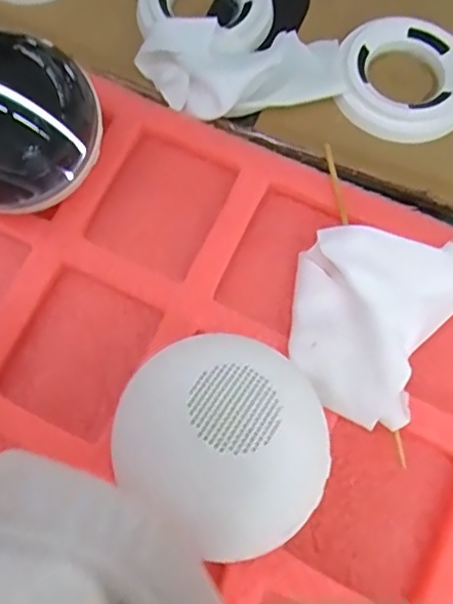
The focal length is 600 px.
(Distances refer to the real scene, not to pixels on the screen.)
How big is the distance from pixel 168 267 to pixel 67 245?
0.049 m

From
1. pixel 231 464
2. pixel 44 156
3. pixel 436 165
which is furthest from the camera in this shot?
pixel 436 165

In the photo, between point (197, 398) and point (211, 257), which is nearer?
point (197, 398)

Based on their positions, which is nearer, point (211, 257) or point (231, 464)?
point (231, 464)

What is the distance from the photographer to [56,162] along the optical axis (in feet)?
0.829

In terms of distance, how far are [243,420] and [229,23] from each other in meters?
0.216

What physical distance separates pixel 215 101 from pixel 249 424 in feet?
0.553

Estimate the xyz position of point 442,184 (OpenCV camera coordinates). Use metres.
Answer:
(0.105, -0.058, 0.301)

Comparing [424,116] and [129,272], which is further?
[424,116]

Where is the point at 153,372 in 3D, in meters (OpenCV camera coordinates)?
(-0.026, 0.025, 0.215)

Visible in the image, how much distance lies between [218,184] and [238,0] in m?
0.114

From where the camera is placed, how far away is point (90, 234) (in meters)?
0.280

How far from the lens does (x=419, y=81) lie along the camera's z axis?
0.318 metres

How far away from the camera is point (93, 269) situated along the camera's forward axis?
0.269m

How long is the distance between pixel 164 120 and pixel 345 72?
95 millimetres

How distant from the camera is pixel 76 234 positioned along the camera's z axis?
0.910 ft

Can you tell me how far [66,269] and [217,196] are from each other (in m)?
0.078

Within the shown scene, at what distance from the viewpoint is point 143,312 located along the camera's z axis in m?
0.271

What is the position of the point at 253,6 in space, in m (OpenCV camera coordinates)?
(0.015, -0.157, 0.314)

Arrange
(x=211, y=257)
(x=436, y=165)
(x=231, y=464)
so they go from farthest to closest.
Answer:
1. (x=436, y=165)
2. (x=211, y=257)
3. (x=231, y=464)

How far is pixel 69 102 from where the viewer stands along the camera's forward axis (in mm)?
254

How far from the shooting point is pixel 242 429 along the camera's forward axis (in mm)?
193

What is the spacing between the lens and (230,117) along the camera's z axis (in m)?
0.295
